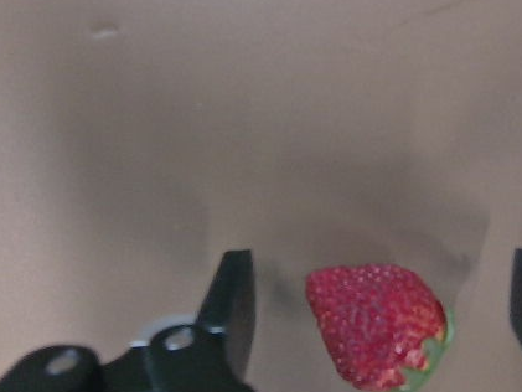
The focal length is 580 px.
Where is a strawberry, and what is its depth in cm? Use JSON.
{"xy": [384, 325], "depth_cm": 13.7}
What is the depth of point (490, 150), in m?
0.143
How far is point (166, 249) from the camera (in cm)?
15.8
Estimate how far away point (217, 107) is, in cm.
14.1
